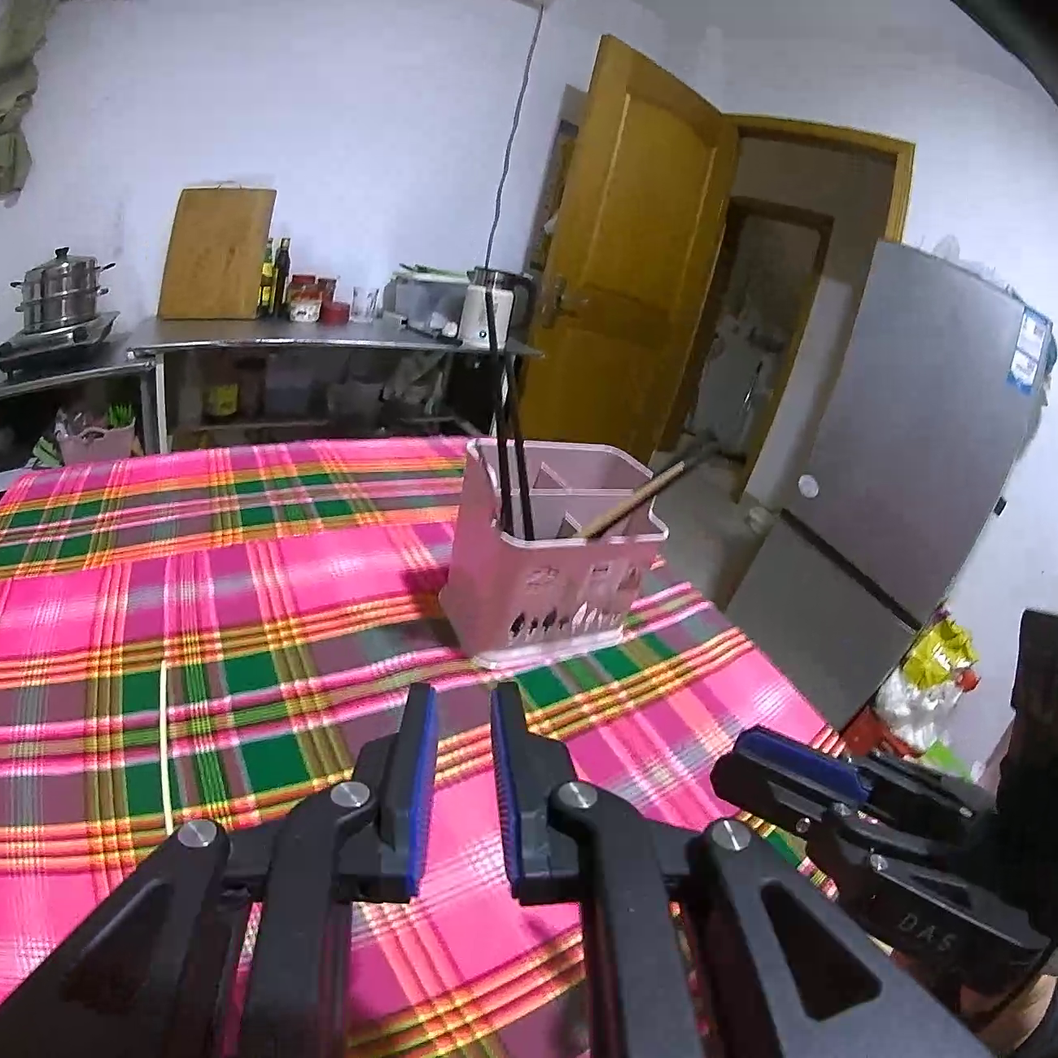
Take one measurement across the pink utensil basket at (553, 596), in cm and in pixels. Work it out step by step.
True size ≈ 18.3 cm
Edges: (536, 662), (576, 445)
Size in the image = √((576 - 536)² + (662 - 445)²) = 221 px
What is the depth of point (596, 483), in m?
0.429
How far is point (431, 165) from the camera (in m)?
1.311
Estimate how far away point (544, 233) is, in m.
1.467
